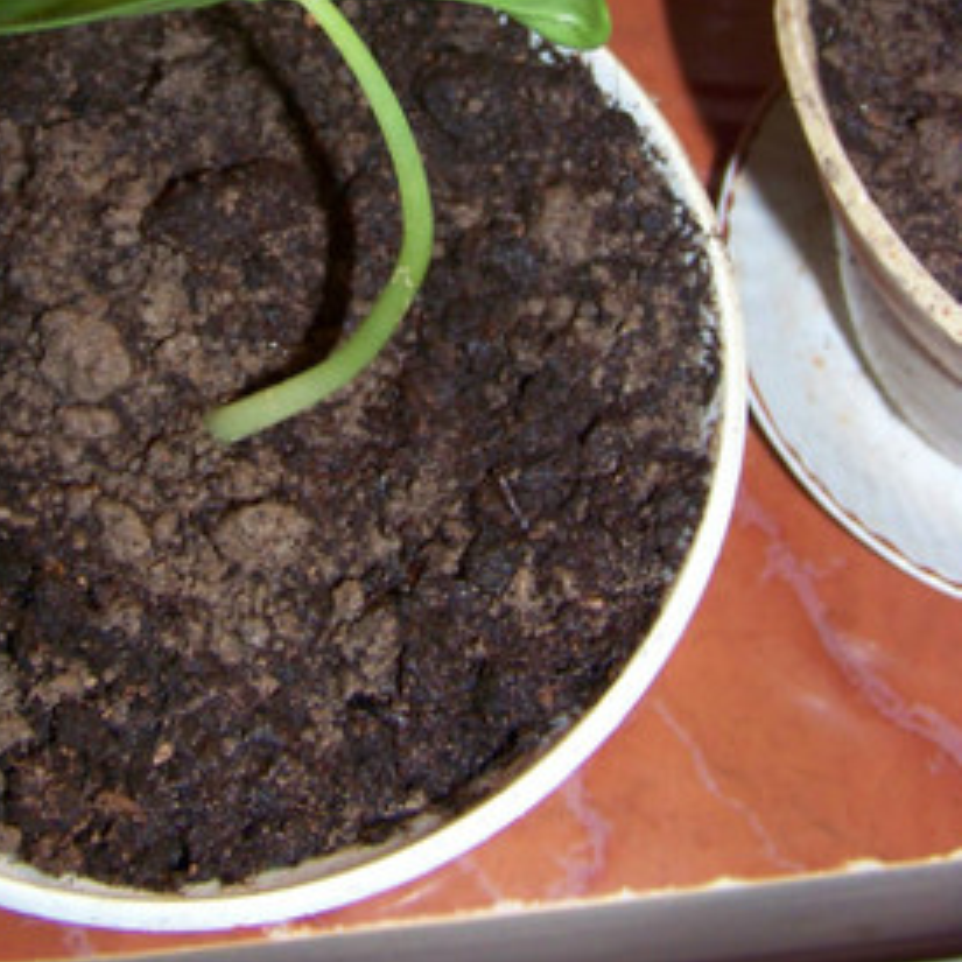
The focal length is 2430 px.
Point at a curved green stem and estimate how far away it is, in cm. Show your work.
Pixel: (404, 267)
Edge pixels: (309, 407), (372, 54)
Size in the image = √((372 - 309)² + (407 - 54)²) = 359 px
Physical size ≈ 5.0 cm
Depth = focal length × physical size / size in the image = 2430 × 5.0 / 359 = 33.8 cm
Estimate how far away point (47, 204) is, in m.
0.386
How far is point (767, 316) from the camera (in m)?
0.437
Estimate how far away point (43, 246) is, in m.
0.383
